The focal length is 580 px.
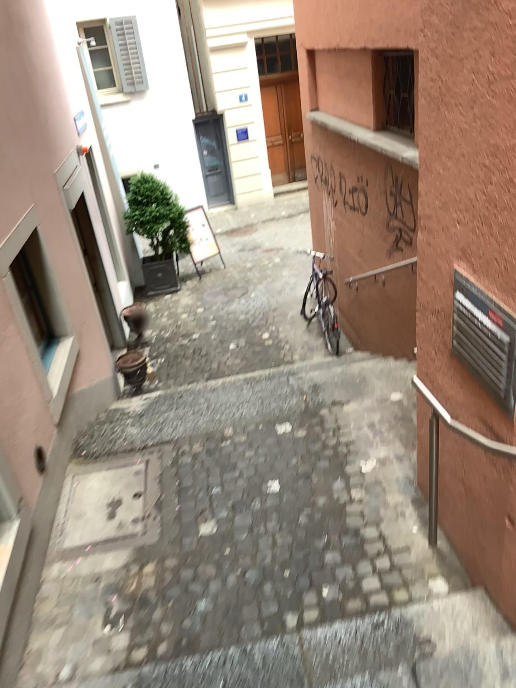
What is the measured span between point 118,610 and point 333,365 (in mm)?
2734

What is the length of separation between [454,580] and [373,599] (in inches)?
15.1

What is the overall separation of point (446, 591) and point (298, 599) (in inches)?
26.5

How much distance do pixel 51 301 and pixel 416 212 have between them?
2942 mm

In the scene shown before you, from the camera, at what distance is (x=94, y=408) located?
4.74m

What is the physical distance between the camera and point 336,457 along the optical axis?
3.67 m

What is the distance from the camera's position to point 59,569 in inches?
122

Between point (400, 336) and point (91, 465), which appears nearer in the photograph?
point (91, 465)

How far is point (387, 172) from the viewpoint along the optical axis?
15.3ft

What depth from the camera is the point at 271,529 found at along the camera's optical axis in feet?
10.4

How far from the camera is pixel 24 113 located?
4496 mm

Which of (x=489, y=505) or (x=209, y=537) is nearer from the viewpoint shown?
(x=489, y=505)

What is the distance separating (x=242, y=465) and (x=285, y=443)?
34cm

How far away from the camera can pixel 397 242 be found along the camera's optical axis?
15.9 ft

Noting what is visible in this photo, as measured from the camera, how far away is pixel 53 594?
9.67ft

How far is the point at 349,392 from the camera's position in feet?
14.4

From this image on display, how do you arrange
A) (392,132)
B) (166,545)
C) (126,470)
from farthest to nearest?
1. (392,132)
2. (126,470)
3. (166,545)

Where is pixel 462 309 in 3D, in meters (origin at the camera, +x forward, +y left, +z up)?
(2.15, -0.77, 0.10)

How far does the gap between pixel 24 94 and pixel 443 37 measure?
3.80 metres

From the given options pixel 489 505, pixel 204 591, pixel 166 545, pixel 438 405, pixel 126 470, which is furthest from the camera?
pixel 126 470

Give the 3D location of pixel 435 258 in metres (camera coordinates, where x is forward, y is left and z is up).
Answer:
(2.45, -0.76, 0.33)

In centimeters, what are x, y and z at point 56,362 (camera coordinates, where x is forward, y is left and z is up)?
(420, 146, -19)

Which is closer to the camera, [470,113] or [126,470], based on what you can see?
[470,113]
